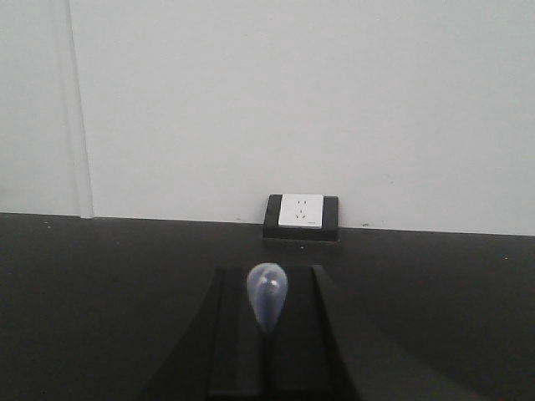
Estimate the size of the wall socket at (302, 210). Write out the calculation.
True size ~ 8.7 cm
Opposite edges: (280, 209), (322, 211)
Apparent size = sqrt((322 - 280)**2 + (211 - 209)**2) = 42 px
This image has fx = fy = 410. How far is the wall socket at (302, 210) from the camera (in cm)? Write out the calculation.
Distance = focal length * true size / apparent size = 410 * 8.7 / 42 = 84.9 cm
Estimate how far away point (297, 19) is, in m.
0.800
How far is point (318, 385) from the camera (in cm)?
7.8
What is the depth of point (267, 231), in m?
0.819
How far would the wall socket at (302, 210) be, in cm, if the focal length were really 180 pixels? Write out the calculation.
Distance = focal length * true size / apparent size = 180 * 8.7 / 42 = 37.3 cm
